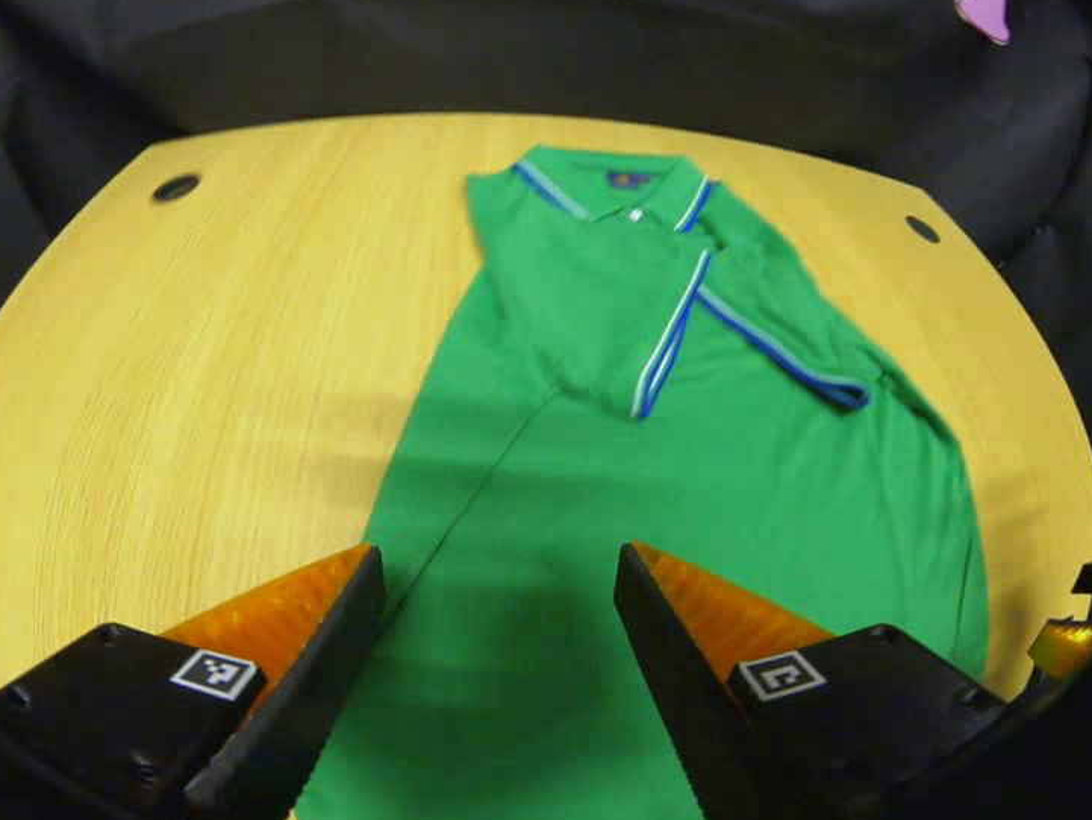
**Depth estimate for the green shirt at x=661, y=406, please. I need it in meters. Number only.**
0.236

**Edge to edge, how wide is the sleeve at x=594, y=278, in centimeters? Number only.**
13.1

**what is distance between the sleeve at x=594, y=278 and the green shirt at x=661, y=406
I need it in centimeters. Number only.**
11.2

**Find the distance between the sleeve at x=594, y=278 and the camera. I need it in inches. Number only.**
11.9

